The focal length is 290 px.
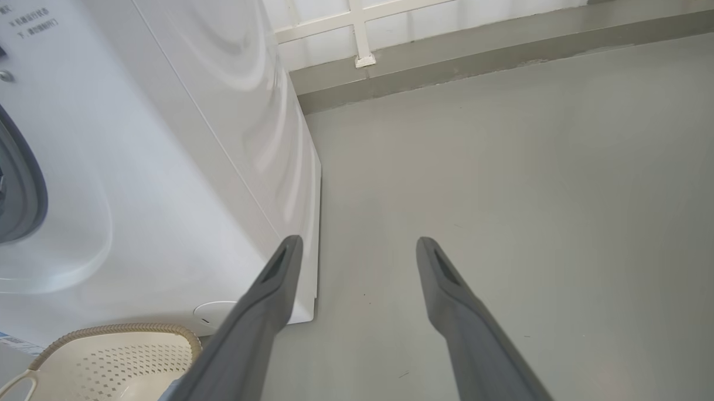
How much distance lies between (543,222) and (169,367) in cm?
65.3

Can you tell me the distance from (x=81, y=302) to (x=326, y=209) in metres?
0.42

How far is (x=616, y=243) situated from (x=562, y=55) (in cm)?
69.3

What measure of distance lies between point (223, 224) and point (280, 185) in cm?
13.9

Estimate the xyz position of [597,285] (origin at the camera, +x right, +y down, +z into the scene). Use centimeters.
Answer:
(33.9, 12.0, 41.0)

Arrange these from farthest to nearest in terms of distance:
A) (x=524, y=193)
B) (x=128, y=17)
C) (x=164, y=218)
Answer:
(x=524, y=193), (x=164, y=218), (x=128, y=17)

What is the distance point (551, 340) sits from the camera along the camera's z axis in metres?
0.38

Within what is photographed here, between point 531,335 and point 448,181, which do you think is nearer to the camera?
point 531,335

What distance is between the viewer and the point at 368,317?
17.78 inches

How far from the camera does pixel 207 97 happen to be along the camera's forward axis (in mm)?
256

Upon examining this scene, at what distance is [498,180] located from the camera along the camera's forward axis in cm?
58.8

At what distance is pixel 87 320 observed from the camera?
1.324 ft

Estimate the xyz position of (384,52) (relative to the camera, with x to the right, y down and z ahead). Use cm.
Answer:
(10.1, -53.9, 105.1)

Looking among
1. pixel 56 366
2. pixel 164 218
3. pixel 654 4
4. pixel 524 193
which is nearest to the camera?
pixel 164 218

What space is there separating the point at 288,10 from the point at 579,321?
3.427 feet

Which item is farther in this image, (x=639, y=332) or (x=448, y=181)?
(x=448, y=181)

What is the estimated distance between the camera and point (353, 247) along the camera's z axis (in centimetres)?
55.0

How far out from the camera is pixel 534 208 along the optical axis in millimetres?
522

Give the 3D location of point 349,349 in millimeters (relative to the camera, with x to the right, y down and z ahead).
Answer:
(-11, 217, 424)

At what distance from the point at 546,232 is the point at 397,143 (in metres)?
0.40

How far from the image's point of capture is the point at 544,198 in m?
0.53

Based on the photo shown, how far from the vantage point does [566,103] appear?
2.335 ft

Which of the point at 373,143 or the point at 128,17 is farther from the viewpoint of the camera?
the point at 373,143
